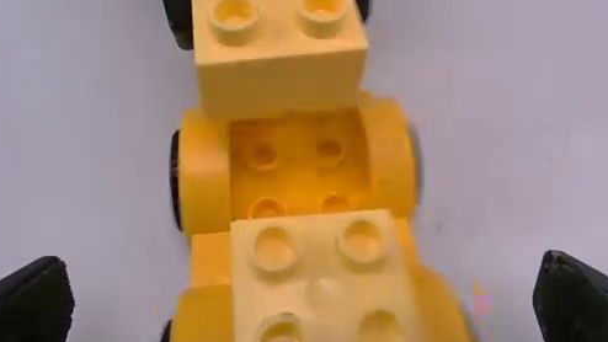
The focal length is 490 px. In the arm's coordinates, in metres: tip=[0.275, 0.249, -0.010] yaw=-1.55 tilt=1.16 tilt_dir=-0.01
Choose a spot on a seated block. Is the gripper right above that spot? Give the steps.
Seated block: at (321, 289)
Spot straight below the gripper: (301, 281)
Gap right in the picture ~ 0.004 m
Gap up in the picture ~ -0.004 m
Picture right, in the arm's axes = (cos(yaw), sin(yaw)) = (cos(-1.55), sin(-1.55)) = (0.021, -1.000)
Picture up, in the arm's axes = (-sin(yaw), cos(yaw)) = (1.000, 0.021)
Move = gap right * picture right + gap up * picture up = 0.004 * (0.021, -1.000) + (-0.004) * (1.000, 0.021) = (-0.004, -0.004) m
Goal = tip + move = (0.275, 0.249) + (-0.004, -0.004) = (0.271, 0.245) m
Length of the move = sqrt((-0.004)**2 + (-0.004)**2) = 0.006 m
Lined up (within 0.02 m)? 0.006 < 0.02, so yes
